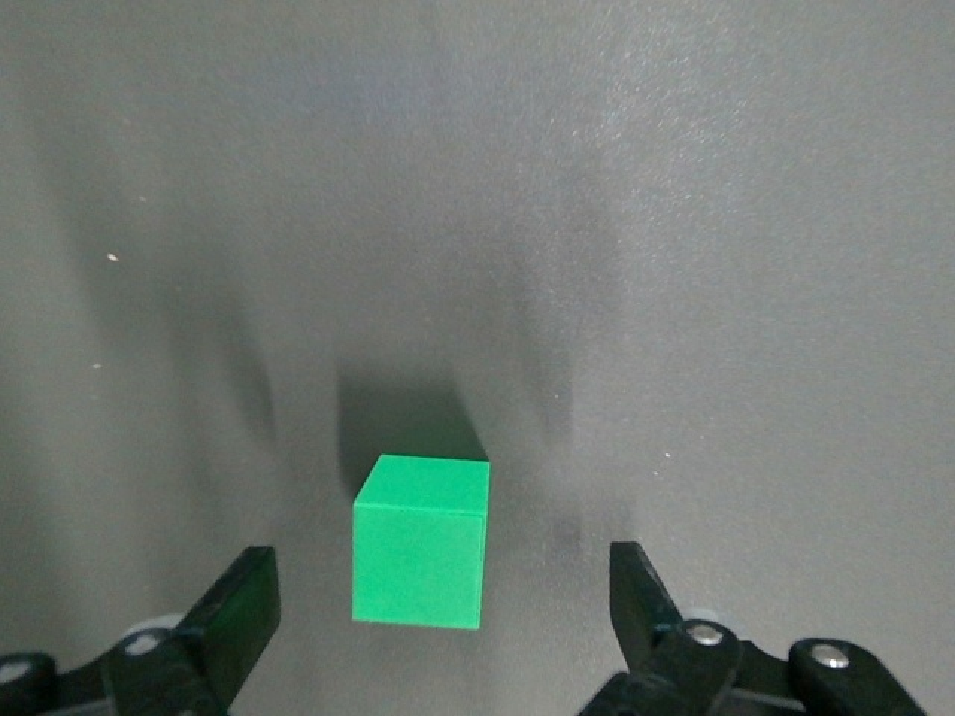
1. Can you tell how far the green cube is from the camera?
15.0 centimetres
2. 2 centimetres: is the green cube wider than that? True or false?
true
